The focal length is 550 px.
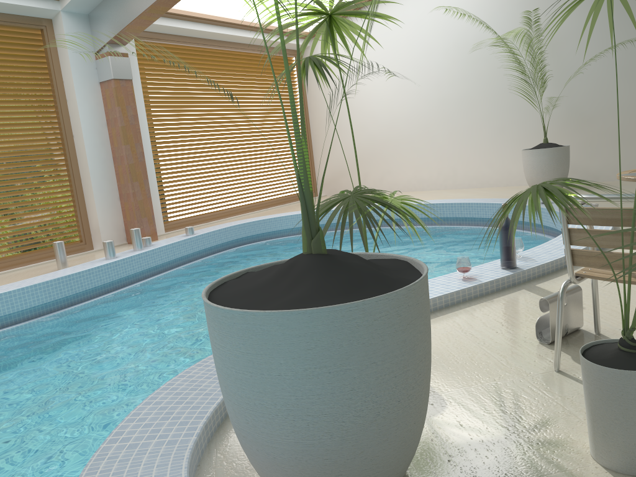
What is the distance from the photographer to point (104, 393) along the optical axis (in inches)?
127

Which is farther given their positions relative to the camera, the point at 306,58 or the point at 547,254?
the point at 547,254

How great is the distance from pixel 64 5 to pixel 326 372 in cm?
709

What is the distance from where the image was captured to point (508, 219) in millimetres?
3637

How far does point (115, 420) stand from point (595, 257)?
242 centimetres

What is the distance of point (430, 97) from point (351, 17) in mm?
2237

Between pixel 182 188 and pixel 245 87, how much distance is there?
252 cm

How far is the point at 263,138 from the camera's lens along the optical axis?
35.1 feet

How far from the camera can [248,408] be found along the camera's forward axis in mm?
1437

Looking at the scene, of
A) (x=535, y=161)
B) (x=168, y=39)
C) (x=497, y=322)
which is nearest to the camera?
(x=497, y=322)

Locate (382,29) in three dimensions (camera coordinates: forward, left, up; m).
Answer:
(10.19, -1.19, 3.87)

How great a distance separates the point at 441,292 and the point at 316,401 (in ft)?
6.87

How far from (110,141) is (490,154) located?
20.1 feet

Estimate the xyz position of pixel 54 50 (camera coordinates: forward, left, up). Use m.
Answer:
(7.05, 3.37, 2.41)

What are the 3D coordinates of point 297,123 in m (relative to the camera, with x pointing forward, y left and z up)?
(1.52, 0.06, 0.32)

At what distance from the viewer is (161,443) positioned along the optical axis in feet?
6.23

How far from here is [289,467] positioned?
144cm

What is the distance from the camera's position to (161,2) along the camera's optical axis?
6.49 metres

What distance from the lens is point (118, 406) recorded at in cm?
304

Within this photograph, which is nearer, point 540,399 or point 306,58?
point 540,399

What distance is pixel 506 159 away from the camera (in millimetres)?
9369

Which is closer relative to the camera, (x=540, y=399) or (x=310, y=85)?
(x=540, y=399)

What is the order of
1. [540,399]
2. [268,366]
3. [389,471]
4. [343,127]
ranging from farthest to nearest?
1. [343,127]
2. [540,399]
3. [389,471]
4. [268,366]
